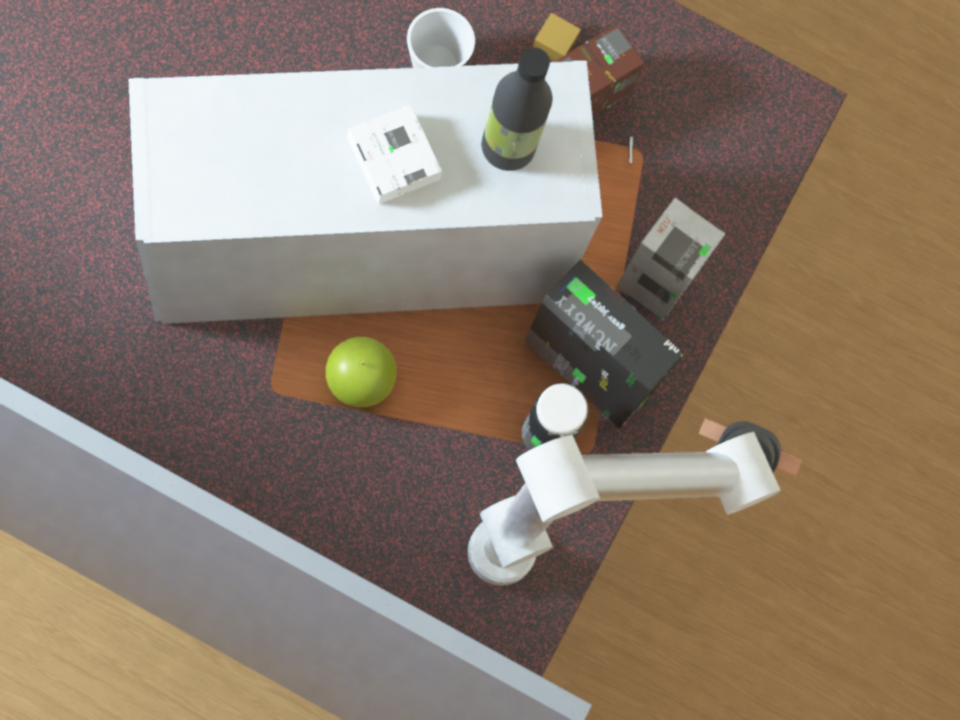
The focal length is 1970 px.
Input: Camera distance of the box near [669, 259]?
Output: approx. 7.4 feet
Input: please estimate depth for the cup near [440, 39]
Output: approx. 8.1 feet
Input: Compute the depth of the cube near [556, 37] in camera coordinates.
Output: approx. 8.1 feet
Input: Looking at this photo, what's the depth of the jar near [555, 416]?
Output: approx. 7.4 feet
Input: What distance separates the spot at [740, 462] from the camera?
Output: approx. 6.6 feet
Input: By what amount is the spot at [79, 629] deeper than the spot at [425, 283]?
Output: approx. 2.4 feet
